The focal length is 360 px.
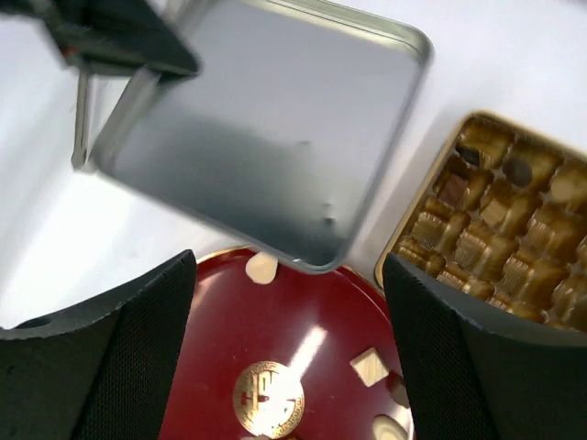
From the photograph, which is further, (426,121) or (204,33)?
(426,121)

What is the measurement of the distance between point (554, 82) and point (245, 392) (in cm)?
45.0

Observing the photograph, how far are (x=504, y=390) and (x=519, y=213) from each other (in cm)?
30.4

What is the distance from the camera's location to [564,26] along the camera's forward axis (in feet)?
1.256

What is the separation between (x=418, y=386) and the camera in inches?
4.25

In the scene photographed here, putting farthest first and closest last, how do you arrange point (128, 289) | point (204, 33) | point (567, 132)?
point (567, 132), point (204, 33), point (128, 289)

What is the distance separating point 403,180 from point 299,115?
0.164 meters

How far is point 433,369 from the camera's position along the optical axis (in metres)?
0.097

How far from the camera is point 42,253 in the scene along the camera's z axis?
16.21 inches

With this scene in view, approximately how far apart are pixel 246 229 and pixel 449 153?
0.210 m

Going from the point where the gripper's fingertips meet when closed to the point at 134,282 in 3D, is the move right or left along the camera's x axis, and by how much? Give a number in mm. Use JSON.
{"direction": "left", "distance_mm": 46}

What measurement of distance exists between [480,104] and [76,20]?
1.212ft

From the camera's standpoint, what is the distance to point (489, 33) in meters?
0.392

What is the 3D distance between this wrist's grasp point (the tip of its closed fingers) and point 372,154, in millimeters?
123

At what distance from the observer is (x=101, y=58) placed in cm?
25.4

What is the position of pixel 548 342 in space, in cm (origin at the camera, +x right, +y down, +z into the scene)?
(4.5, 2.2, 6.2)

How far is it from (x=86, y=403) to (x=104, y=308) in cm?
2.2

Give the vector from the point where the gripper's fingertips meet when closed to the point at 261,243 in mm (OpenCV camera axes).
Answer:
(-18, -3, 76)

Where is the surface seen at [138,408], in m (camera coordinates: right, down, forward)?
(-0.042, 0.051, 0.095)

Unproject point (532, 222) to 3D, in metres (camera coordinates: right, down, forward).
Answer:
(0.212, 0.002, 0.317)

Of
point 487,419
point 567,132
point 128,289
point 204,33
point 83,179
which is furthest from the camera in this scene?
point 83,179

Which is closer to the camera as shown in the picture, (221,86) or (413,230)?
(221,86)

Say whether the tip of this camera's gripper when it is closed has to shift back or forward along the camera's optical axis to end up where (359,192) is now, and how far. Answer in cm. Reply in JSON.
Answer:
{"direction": "forward", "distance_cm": 8.4}

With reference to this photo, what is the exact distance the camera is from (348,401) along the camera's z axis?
33.9 centimetres

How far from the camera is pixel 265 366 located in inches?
13.95

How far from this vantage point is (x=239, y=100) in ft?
0.859

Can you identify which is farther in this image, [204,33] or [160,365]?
[204,33]
